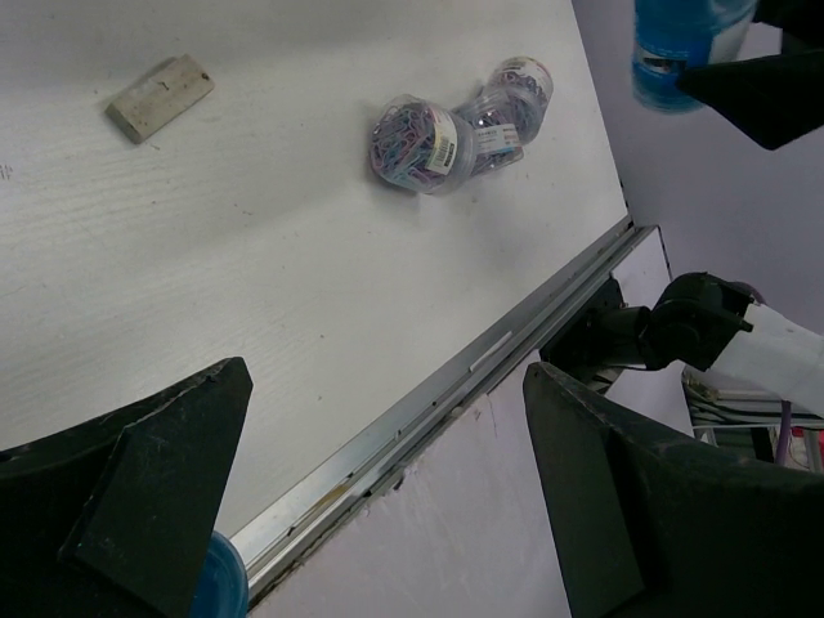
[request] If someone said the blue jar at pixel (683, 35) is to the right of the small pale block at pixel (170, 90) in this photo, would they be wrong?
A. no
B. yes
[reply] A
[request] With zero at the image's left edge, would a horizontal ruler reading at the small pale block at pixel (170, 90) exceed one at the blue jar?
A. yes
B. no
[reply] B
